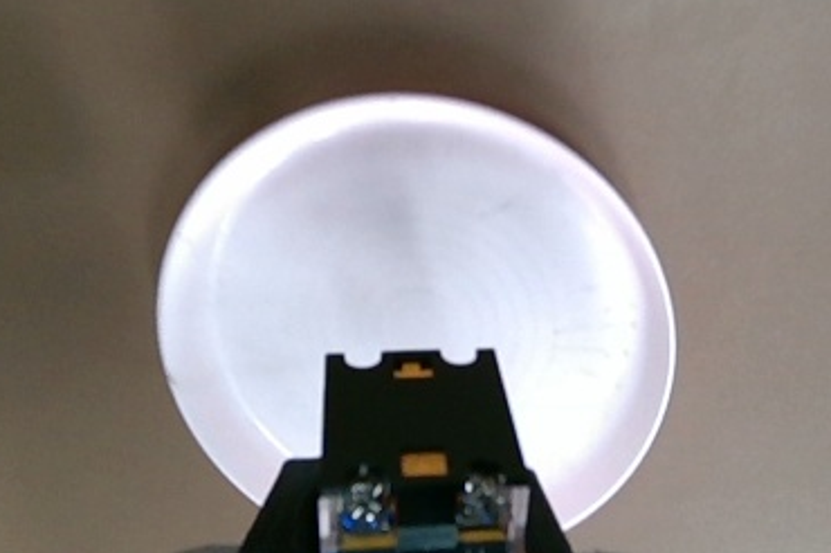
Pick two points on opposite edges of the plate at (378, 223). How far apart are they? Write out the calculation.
Actual size ≈ 18.3 cm
Opposite edges: (161, 283), (671, 325)
Apparent size = √((671 − 161)² + (325 − 283)²) = 512 px
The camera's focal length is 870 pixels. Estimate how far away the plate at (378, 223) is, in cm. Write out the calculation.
Distance = focal length × actual size / apparent size = 870 × 18.3 / 512 = 31.1 cm
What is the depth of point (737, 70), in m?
0.289
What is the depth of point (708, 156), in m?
0.299
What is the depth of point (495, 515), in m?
0.129
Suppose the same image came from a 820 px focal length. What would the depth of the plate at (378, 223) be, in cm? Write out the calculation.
Distance = focal length × actual size / apparent size = 820 × 18.3 / 512 = 29.3 cm
